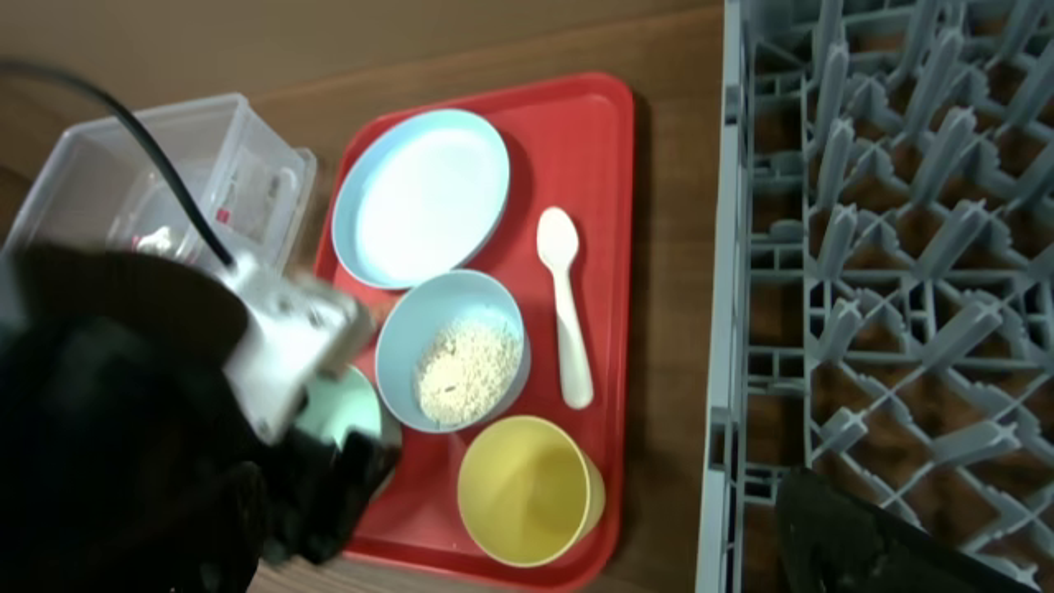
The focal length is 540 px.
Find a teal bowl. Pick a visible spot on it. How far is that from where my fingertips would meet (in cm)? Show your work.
Where the fingertips would meet: at (520, 491), depth ~ 9.5 cm
Teal bowl: at (463, 295), depth ~ 41.2 cm
Forward = object depth - fingertip depth = 41.2 - 9.5 = 31.7 cm
Right of the fingertips ~ -4.4 cm
Down from the fingertips ~ -3.5 cm
Straight-line distance = sqrt(forward**2 + right**2 + down**2) = sqrt(31.7**2 + (-4.4)**2 + (-3.5)**2) = 32.2 cm
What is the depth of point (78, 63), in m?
0.695
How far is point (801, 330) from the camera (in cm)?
33.7
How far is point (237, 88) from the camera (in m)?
0.689
